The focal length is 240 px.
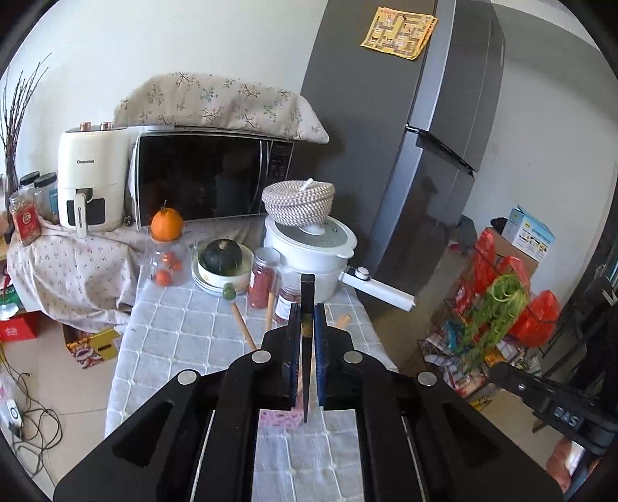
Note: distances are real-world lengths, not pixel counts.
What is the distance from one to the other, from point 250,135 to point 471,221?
2.592 meters

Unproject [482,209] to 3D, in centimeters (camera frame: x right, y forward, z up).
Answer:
(199.8, 217.7, 50.0)

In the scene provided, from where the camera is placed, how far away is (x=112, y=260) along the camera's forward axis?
1.577 feet

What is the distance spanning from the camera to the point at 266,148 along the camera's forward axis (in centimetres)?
62.2

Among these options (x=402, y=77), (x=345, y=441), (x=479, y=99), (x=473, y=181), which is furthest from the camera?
(x=473, y=181)

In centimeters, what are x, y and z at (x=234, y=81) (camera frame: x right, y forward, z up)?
(-18.1, 44.8, 41.5)

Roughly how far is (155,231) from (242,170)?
0.293 metres

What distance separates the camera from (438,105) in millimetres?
485

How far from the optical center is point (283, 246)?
52.9 centimetres

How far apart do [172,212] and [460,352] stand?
81.0 centimetres

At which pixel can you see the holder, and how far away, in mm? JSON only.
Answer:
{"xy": [280, 418], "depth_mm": 297}

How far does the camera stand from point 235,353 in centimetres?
43.8

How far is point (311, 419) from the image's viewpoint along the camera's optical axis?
13.94 inches

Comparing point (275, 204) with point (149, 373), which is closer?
point (149, 373)

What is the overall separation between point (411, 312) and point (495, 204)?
196.2 cm

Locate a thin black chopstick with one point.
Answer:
(307, 294)

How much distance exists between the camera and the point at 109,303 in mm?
531

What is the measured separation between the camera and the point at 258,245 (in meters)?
0.828

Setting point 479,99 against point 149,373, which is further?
point 479,99
